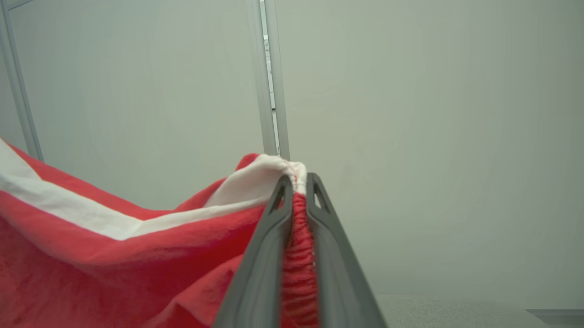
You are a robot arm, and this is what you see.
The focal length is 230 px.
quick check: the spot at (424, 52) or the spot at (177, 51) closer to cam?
spot at (424, 52)

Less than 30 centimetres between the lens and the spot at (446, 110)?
No

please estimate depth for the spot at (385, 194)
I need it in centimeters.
65.6

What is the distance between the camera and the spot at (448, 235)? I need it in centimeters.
64.0

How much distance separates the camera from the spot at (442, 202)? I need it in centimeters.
62.7

